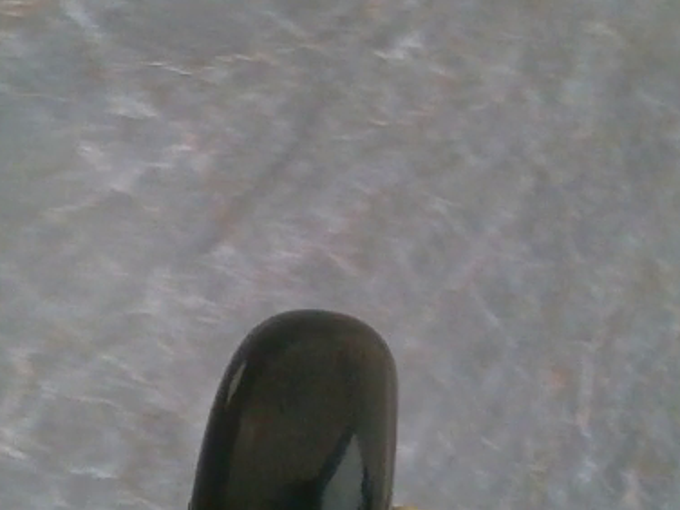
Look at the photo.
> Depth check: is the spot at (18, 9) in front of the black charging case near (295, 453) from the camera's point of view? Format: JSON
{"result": false}
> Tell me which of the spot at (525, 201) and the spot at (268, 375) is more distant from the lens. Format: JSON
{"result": "spot at (525, 201)"}
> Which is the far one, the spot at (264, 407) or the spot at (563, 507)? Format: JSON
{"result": "spot at (563, 507)"}
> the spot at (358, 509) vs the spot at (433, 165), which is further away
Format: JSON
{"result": "spot at (433, 165)"}
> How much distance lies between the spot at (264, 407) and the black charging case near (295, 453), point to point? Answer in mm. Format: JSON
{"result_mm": 5}
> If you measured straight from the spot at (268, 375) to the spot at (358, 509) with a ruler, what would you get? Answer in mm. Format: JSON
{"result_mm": 16}
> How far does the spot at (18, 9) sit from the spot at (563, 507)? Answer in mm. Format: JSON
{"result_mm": 291}
